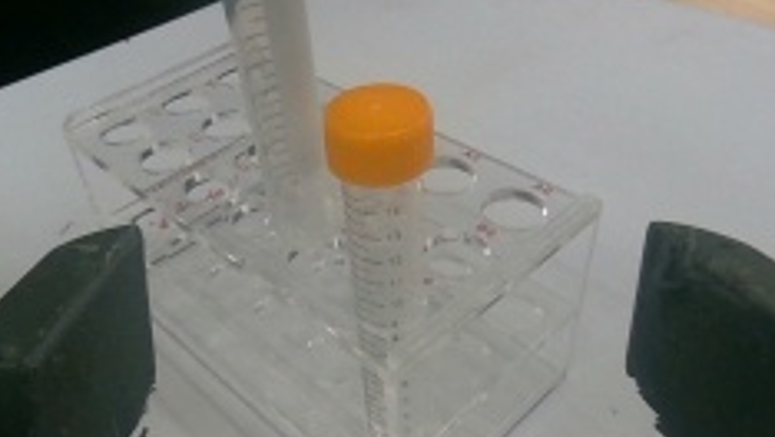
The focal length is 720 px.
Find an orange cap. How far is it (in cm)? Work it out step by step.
Position in the image: (379, 114)
Opposite edges: (326, 135), (432, 135)
Size in the image = 432 - 326 = 106 px
Physical size: about 1.9 cm
Depth = focal length * physical size / size in the image = 720 * 1.9 / 106 = 12.9 cm
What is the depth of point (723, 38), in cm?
39.4
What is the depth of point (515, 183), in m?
0.20
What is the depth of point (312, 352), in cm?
22.1
